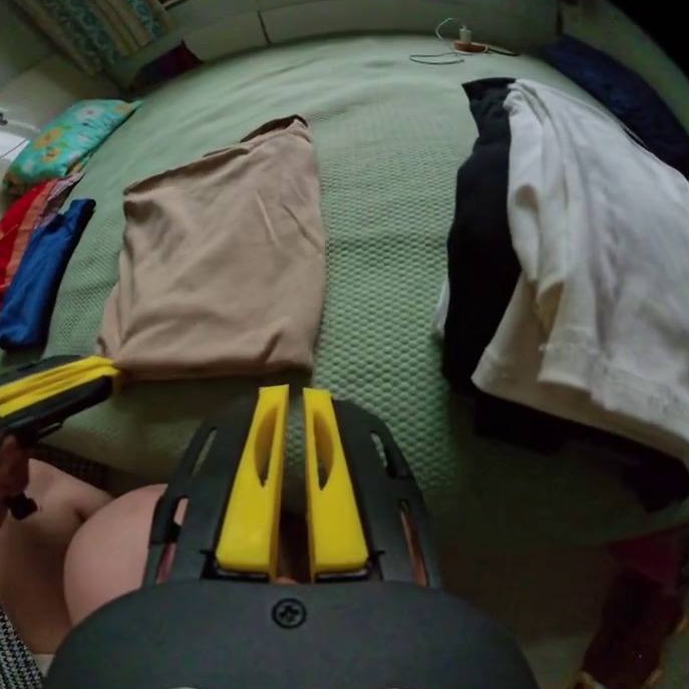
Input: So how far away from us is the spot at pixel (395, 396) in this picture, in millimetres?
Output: 207 millimetres
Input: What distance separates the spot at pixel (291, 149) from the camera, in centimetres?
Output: 32.9 centimetres
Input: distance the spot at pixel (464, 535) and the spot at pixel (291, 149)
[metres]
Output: 0.457 metres
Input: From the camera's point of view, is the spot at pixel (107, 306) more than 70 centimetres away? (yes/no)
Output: no
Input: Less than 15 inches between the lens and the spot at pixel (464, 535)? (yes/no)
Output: yes
